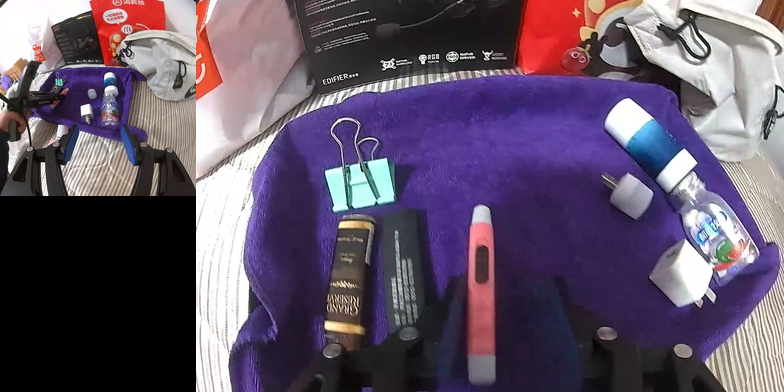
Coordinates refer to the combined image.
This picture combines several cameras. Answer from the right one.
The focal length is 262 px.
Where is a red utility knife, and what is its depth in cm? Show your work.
Pixel: (481, 288)
Edge pixels: (467, 295), (495, 295)
Apparent size = 495 - 467 = 28 px
Physical size ≈ 1.2 cm
Distance from the camera = focal length · physical size / apparent size = 262 · 1.2 / 28 = 11.2 cm
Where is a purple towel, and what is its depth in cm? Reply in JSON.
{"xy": [512, 143], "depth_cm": 17.9}
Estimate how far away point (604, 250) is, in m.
0.147
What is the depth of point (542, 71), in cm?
23.8
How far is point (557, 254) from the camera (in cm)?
14.2
